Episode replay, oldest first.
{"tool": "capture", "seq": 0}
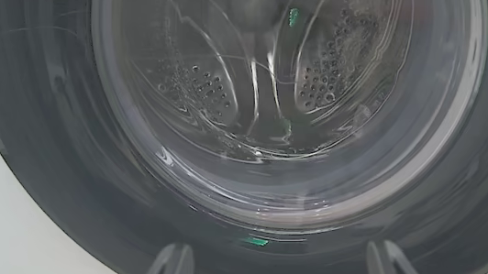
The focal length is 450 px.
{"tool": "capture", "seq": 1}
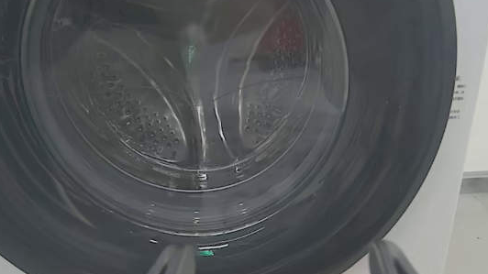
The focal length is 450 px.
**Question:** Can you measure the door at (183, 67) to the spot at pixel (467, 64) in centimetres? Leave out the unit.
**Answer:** 26.4

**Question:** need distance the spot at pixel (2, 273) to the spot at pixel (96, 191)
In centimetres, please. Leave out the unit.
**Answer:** 12.2

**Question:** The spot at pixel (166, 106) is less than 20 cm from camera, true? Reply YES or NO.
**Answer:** NO

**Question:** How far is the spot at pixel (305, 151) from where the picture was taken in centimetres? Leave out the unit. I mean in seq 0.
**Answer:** 42.1

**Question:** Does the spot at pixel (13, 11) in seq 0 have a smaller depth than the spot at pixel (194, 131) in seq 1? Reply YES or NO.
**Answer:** YES

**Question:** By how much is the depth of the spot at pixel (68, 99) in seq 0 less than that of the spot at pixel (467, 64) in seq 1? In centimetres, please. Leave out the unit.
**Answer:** 5.9

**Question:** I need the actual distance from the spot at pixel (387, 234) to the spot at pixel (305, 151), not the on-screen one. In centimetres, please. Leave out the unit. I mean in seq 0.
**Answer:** 10.8

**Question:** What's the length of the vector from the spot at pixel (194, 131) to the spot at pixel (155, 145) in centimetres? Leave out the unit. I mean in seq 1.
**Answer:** 4.1

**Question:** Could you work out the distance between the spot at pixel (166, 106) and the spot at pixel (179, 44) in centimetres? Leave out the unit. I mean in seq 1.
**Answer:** 6.2

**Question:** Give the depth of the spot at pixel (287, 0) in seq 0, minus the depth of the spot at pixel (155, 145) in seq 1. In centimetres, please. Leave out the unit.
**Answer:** -8.6

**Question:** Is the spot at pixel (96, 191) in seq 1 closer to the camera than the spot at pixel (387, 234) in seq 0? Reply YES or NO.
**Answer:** NO

